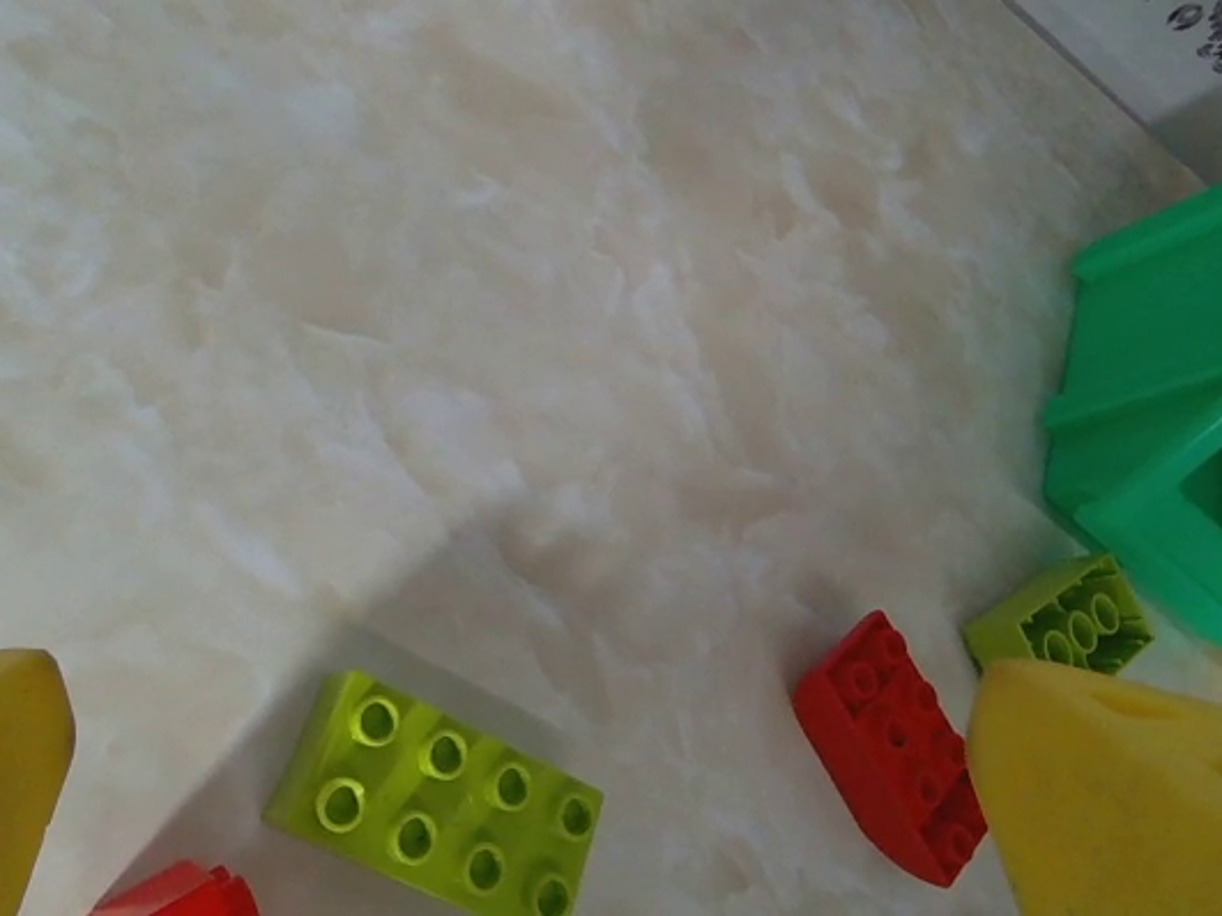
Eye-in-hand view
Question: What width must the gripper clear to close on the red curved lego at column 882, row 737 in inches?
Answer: That'd be about 1.4 inches.

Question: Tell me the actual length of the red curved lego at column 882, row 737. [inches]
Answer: close to 2.5 inches

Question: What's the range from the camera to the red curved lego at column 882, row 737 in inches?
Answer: About 9.2 inches.

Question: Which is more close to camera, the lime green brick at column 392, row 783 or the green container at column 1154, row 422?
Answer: I'd say the lime green brick.

